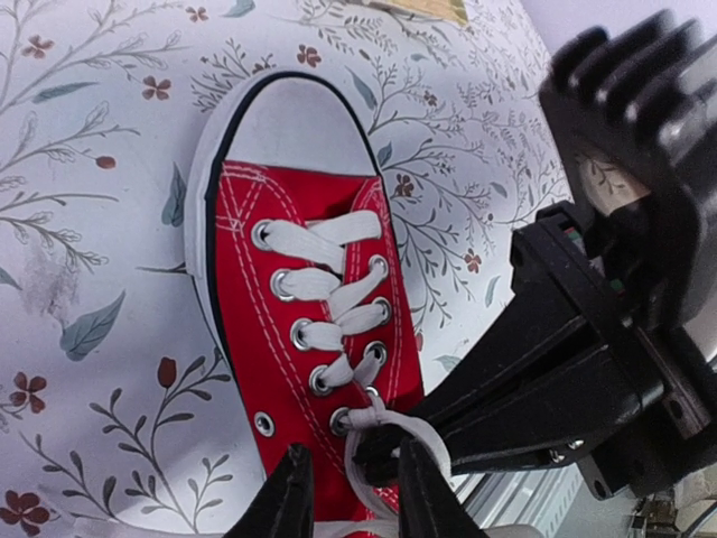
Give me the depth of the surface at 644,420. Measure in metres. 0.085 metres, roughly.
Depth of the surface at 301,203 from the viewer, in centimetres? About 12.5 centimetres from the camera.
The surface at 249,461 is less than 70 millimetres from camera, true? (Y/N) N
